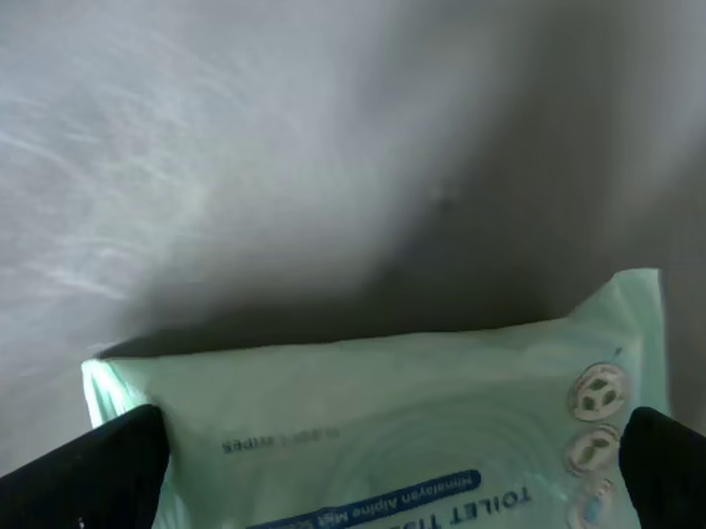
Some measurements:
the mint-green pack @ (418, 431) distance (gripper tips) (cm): 0.7
